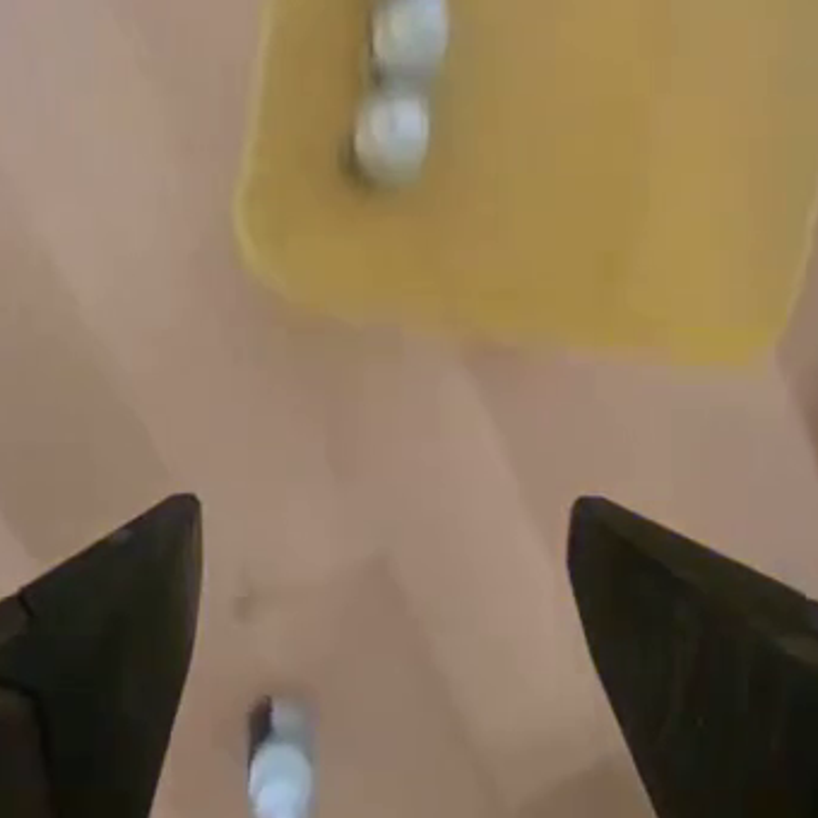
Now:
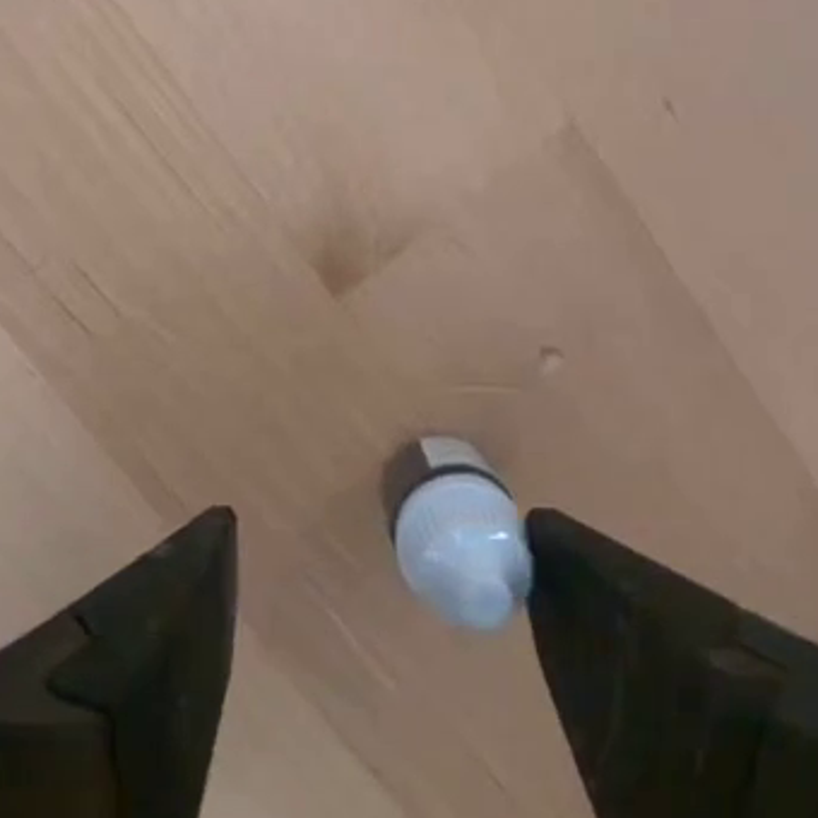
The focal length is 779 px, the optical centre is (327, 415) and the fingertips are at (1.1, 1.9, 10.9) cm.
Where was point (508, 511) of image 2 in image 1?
[305, 773]
